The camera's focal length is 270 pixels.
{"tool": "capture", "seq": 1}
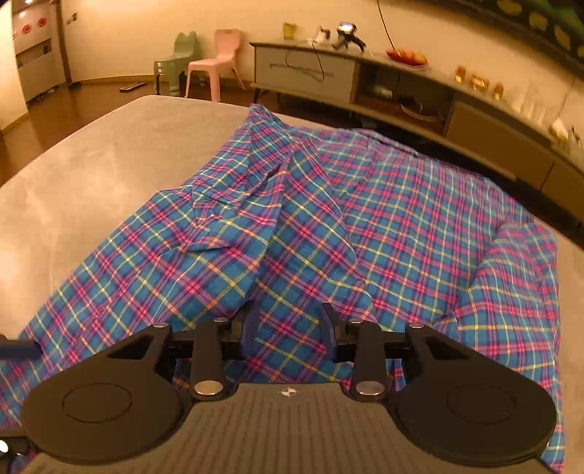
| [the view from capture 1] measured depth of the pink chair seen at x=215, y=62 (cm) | 157.3 |
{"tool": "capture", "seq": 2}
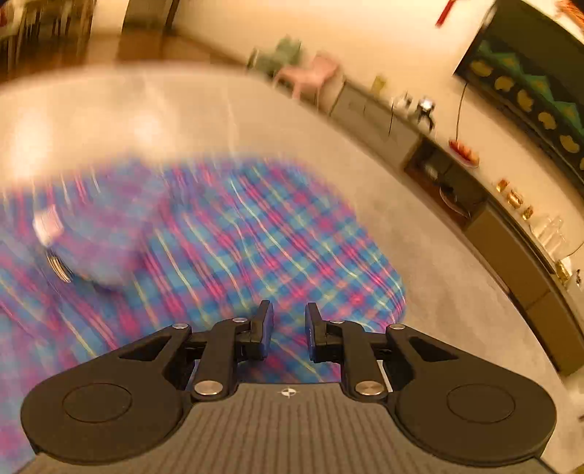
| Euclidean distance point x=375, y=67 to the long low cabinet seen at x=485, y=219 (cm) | 130.5 |
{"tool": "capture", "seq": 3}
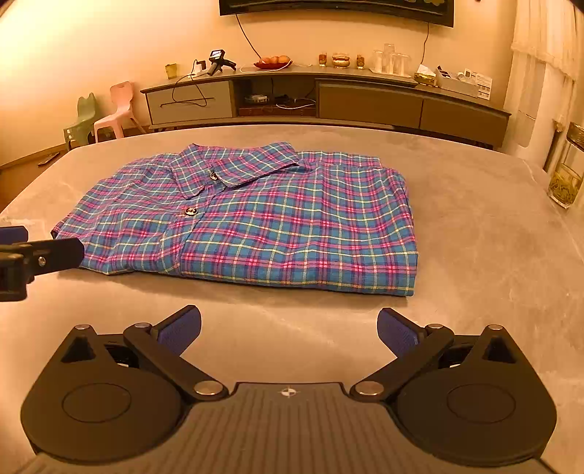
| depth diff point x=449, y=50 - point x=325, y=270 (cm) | 104.6 |
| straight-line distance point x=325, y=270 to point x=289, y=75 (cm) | 144.7 |
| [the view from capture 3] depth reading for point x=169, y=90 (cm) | 136.7 |
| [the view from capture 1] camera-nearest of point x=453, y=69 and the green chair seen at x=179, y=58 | point x=453, y=69 |
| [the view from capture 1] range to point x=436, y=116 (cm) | 111.7 |
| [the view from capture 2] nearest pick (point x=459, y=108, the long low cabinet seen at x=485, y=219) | long low cabinet seen at x=485, y=219 |
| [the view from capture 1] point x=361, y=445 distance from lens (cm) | 4.2 |
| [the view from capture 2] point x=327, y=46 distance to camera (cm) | 176.4 |
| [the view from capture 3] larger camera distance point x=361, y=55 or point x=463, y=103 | point x=361, y=55 |
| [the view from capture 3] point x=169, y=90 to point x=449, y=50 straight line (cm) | 187.7 |
